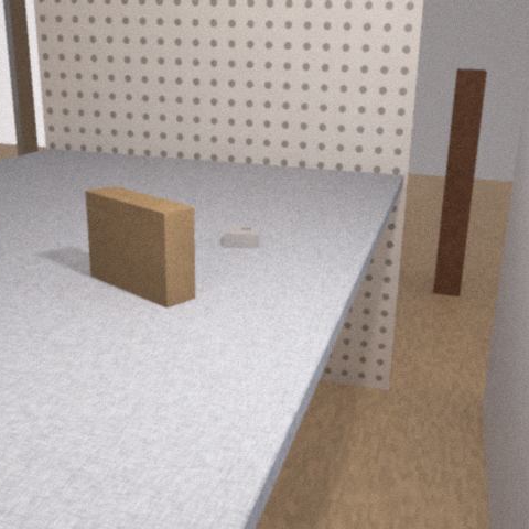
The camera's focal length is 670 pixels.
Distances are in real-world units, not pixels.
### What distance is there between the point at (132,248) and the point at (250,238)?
0.28 m

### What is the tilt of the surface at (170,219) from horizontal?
90°

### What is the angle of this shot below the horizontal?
19°

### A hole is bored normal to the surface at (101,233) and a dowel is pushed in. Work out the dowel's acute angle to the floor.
0°

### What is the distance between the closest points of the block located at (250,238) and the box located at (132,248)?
0.20 m

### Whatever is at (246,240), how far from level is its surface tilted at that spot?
90°

